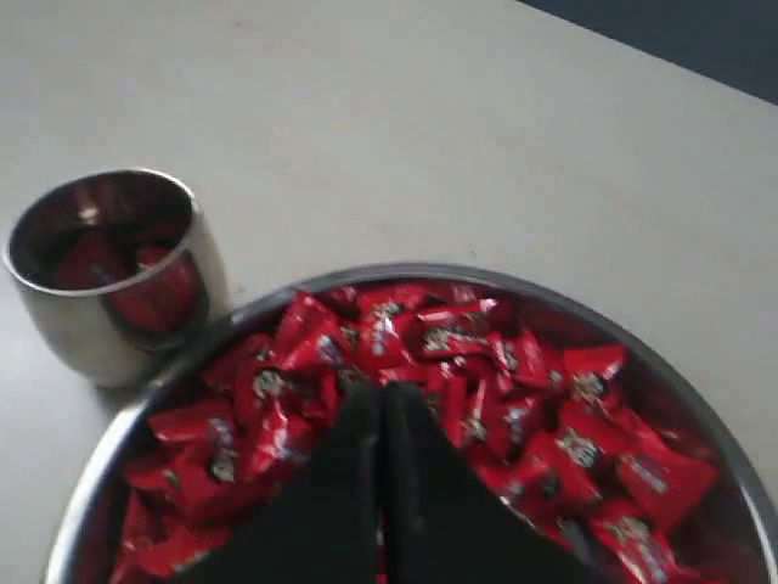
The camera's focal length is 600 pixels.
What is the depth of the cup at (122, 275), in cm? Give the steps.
Real size ~ 7.9 cm
Edges: (75, 181), (164, 358)
Size in pixels = sqrt((164 - 75)**2 + (358 - 181)**2) = 198 px
Distance from the camera = focal length * real size / size in pixels = 600 * 7.9 / 198 = 23.9 cm
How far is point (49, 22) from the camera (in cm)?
46.8
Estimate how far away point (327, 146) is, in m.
0.381
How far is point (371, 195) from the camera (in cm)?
35.2
